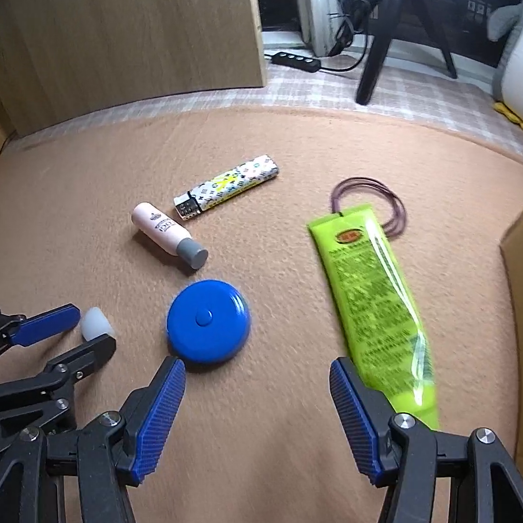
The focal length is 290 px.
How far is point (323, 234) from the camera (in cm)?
18.2
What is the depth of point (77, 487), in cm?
14.7
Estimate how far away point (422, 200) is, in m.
0.186
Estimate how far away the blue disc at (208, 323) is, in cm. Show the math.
Actual span ≈ 4.9 cm
Edges: (208, 280), (208, 363)
Apparent span = 363 - 280 = 83 px
Depth = focal length * actual span / apparent span = 290 * 4.9 / 83 = 17.1 cm
